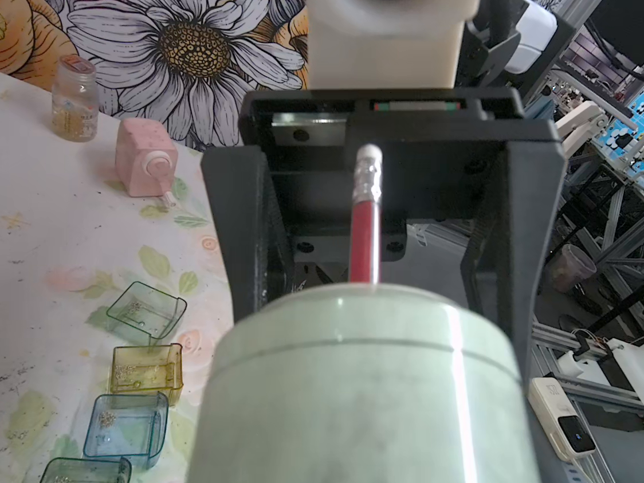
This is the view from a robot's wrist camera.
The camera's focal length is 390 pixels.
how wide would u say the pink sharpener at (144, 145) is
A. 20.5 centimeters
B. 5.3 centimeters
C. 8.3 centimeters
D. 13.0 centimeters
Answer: C.
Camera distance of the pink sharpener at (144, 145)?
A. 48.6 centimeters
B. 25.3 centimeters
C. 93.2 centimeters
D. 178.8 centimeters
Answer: A.
